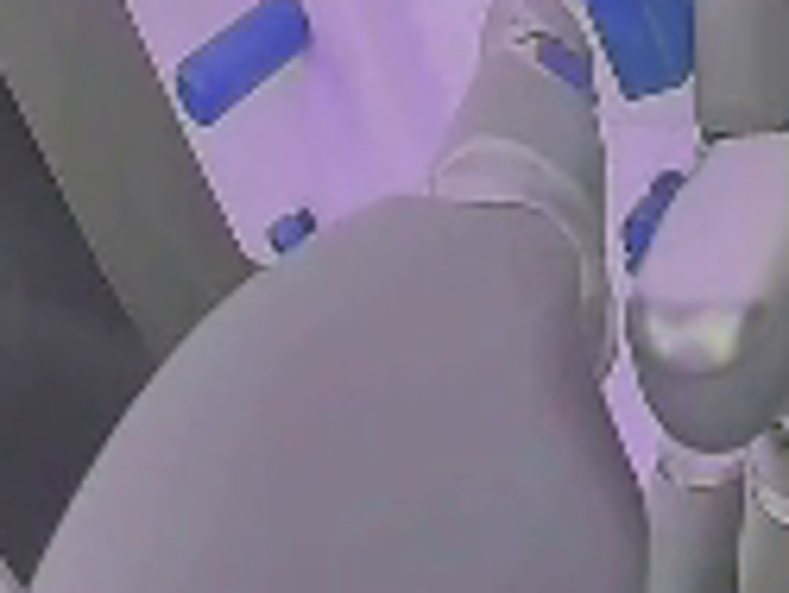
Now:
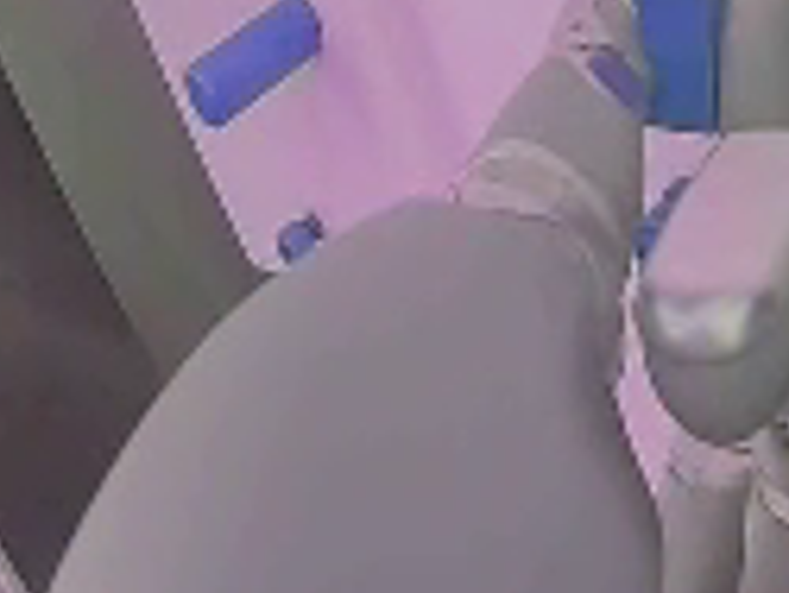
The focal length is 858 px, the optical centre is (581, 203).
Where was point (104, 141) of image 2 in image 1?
[96, 137]
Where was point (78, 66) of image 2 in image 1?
[70, 62]
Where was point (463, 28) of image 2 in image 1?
[450, 22]
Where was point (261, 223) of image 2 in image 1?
[254, 217]
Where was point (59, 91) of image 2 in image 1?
[52, 88]
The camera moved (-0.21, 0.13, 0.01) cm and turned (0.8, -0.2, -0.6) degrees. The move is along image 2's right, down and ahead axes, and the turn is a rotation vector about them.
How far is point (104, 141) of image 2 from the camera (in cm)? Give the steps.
Same point in image 1: (96, 137)
Lens distortion: too large to triangulate
Depth by eye ≈ 46.7 cm
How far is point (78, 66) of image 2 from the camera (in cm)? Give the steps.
Same point in image 1: (70, 62)
Lens distortion: too large to triangulate
Depth by eye ≈ 43.5 cm
